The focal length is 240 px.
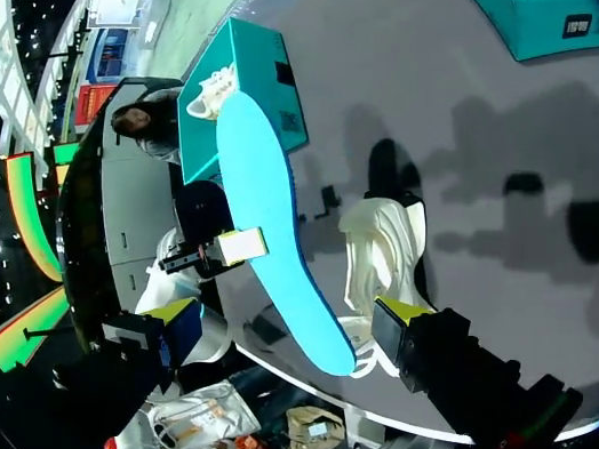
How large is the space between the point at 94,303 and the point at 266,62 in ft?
8.72

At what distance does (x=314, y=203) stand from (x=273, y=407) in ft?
4.17

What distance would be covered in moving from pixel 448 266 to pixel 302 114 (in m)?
0.38

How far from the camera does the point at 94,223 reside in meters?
1.81

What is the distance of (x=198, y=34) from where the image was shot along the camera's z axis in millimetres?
2453

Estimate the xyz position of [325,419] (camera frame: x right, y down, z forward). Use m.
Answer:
(0.211, 1.437, 1.345)

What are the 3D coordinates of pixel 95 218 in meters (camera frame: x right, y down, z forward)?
(-2.064, -0.035, 1.822)

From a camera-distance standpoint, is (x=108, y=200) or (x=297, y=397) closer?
(x=297, y=397)

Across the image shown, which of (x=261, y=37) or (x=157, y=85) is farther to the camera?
(x=157, y=85)

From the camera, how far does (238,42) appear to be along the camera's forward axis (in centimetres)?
35.9

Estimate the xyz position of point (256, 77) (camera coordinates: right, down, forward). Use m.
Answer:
(-0.076, -0.269, 0.380)

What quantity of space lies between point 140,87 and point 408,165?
10.397 ft

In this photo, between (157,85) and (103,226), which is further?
(157,85)

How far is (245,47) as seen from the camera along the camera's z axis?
0.37 meters

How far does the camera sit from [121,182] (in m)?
1.97

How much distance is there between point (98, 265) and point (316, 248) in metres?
2.46

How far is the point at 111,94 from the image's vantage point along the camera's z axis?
6.125 feet

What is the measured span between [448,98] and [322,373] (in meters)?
0.62

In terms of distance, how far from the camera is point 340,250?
43.8 cm

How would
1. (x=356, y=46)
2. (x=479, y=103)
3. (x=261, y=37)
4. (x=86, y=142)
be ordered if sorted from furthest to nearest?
(x=86, y=142) → (x=261, y=37) → (x=356, y=46) → (x=479, y=103)

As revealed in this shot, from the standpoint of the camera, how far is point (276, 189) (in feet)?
0.54

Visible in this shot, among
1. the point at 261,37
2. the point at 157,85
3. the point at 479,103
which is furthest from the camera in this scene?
the point at 157,85

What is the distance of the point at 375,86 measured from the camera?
12.77 inches
